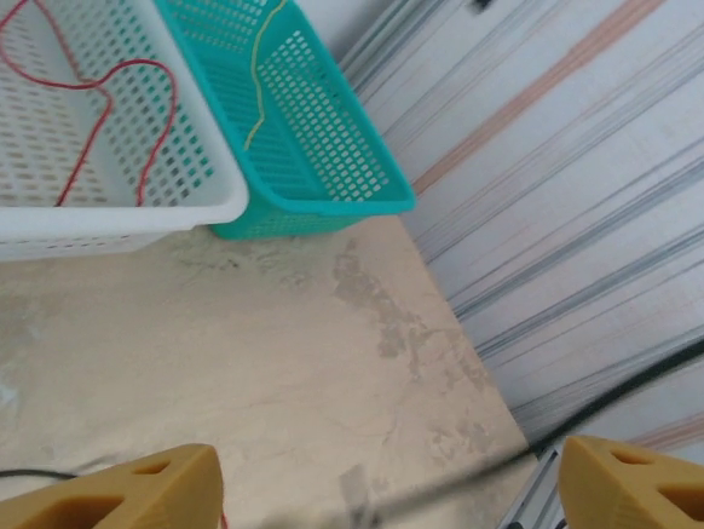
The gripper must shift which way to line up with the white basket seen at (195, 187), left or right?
Easy: left.
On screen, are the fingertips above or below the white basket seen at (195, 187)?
The fingertips appear below the white basket seen at (195, 187) in the photo.
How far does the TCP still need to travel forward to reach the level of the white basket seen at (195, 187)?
294 mm or so.
